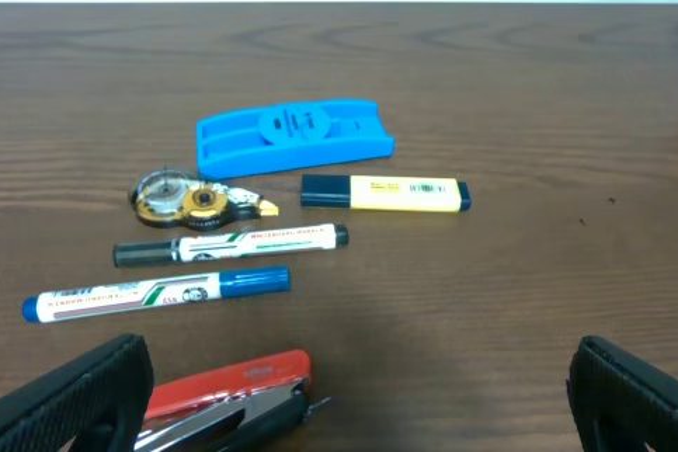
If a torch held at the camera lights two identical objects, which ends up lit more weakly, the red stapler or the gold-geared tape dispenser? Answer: the gold-geared tape dispenser
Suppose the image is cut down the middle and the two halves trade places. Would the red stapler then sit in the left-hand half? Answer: no
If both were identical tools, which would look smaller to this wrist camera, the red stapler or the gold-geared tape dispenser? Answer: the gold-geared tape dispenser
